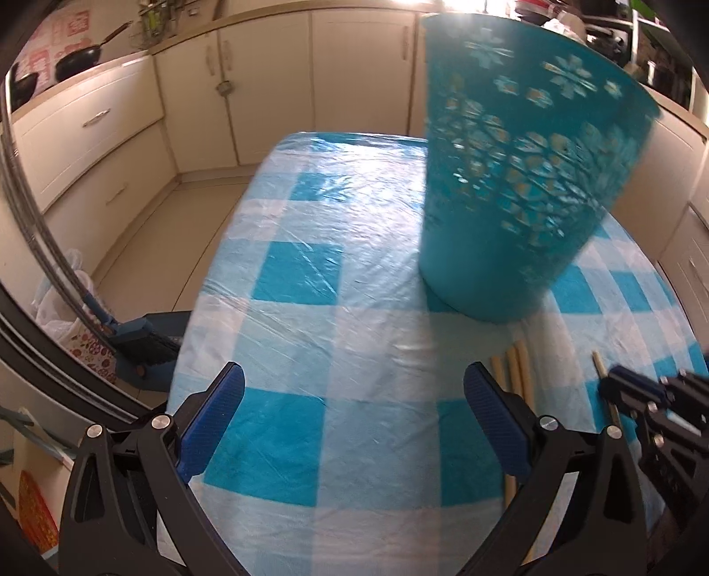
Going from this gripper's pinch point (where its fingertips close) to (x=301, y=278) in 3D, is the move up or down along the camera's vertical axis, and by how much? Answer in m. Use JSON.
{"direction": "up", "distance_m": 0.041}

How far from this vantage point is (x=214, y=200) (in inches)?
40.44

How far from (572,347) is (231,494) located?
0.221 m

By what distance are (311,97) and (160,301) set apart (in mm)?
890

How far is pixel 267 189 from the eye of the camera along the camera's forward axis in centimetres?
24.7

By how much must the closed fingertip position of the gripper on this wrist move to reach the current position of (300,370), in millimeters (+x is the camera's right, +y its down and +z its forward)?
(-27, 8, 5)

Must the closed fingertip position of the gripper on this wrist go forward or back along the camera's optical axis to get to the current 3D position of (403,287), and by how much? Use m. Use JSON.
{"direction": "forward", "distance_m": 0.043}

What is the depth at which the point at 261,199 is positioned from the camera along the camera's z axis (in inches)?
9.29

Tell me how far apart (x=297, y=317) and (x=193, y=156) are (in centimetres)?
130.2

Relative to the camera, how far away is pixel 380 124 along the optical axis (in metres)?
0.911

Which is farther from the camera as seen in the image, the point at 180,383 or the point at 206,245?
the point at 206,245

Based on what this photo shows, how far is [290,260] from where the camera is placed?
18.6 centimetres

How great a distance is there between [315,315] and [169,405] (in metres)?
0.101

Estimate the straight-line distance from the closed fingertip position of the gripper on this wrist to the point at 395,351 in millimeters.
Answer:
27

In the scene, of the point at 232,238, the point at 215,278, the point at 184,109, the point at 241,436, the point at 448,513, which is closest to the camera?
the point at 448,513

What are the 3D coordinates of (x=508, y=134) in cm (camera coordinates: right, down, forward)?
(5.7, -5.6, 7.6)

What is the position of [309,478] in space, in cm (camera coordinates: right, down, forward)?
(-1.9, 8.5, 9.9)

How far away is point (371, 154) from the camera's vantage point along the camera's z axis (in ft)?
0.982

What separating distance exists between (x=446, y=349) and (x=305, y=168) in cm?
23.5

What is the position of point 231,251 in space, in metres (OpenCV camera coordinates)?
(-0.092, -0.028, 0.191)

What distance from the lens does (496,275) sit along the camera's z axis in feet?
0.416

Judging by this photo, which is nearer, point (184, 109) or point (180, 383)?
point (180, 383)

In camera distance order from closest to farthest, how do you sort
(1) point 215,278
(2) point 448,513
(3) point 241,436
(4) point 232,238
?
(2) point 448,513
(3) point 241,436
(1) point 215,278
(4) point 232,238

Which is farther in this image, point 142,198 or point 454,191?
point 142,198

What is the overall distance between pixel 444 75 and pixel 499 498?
19.2 cm

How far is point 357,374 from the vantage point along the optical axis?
135mm

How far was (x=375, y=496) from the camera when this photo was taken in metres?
0.094
